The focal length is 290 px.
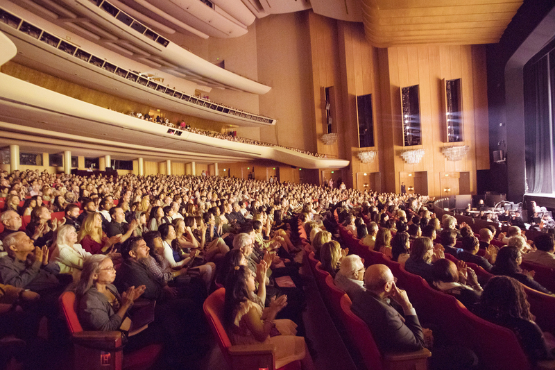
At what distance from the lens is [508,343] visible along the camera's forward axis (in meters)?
1.32

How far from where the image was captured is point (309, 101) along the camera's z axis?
19.6m

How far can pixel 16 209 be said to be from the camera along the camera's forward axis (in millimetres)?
3793

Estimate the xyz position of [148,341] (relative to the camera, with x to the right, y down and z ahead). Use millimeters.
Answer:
(-715, 867, 1593)

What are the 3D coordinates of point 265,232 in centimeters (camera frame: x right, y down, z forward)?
(-20, 78, 468)

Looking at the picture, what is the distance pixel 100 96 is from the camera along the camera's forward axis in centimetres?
1351

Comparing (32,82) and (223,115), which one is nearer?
(32,82)

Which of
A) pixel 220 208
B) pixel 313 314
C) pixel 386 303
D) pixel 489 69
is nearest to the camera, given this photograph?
pixel 386 303

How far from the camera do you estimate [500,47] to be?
11.7m

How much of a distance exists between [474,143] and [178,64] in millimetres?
15665

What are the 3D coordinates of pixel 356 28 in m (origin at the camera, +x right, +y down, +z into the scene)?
(4.64, -9.12, 16.75)

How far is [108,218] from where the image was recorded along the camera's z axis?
3883 millimetres

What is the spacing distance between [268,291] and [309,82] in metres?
18.9

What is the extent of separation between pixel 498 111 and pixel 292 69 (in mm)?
12285

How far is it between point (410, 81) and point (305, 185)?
25.8 ft

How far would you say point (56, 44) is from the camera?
9047mm

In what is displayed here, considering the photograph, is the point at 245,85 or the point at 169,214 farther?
the point at 245,85

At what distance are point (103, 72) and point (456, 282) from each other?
12.9 m

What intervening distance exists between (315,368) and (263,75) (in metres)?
20.8

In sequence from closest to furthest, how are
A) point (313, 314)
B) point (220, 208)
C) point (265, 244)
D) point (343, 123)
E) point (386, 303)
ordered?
point (386, 303), point (313, 314), point (265, 244), point (220, 208), point (343, 123)

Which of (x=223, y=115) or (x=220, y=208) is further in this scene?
(x=223, y=115)

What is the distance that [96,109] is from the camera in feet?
27.9

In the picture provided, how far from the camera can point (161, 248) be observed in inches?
95.7
